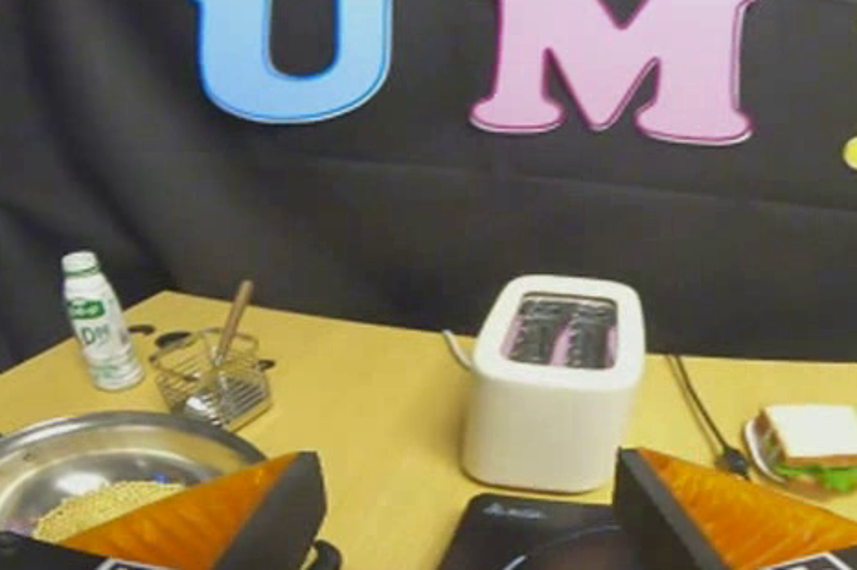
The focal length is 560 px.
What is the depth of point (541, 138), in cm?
71.0
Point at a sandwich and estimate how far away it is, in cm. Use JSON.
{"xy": [821, 449], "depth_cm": 37.4}
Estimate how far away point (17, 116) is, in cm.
65.8
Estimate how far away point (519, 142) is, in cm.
71.9
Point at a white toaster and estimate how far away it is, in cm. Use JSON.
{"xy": [559, 348], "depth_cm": 40.5}
